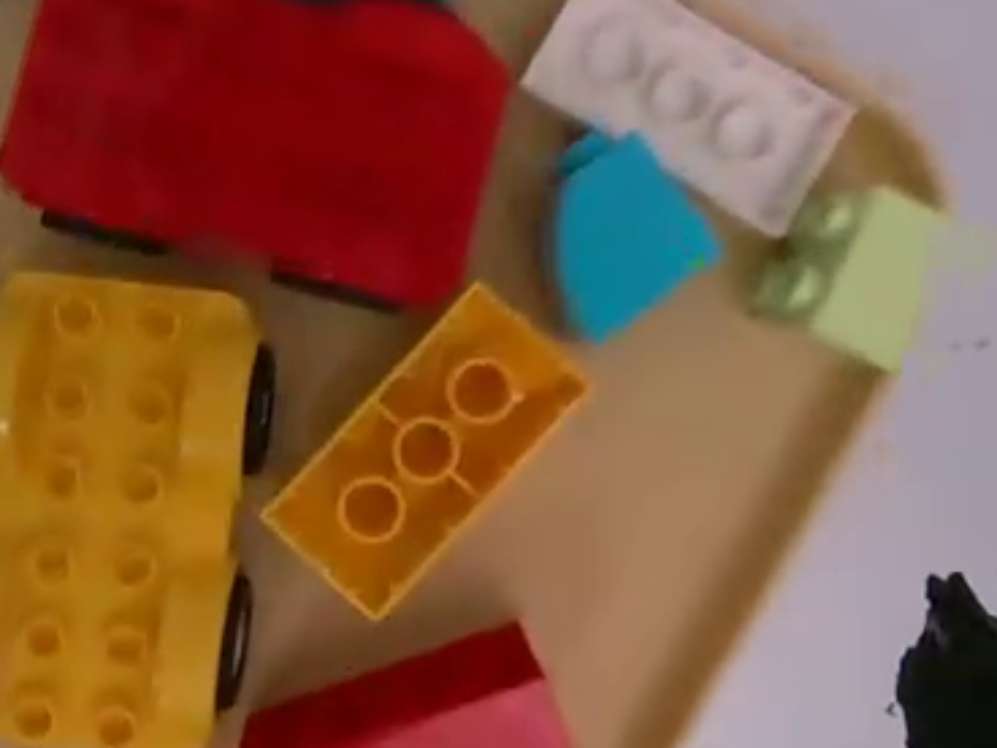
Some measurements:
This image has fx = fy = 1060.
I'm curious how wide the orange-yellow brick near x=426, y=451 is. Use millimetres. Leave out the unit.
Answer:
31
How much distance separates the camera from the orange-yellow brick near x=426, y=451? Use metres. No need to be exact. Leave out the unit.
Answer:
0.21
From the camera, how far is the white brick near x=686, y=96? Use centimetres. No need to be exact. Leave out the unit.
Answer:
23
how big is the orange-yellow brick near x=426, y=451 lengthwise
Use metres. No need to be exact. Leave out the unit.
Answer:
0.07
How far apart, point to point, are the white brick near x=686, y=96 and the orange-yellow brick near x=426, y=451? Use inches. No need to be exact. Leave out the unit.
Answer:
4
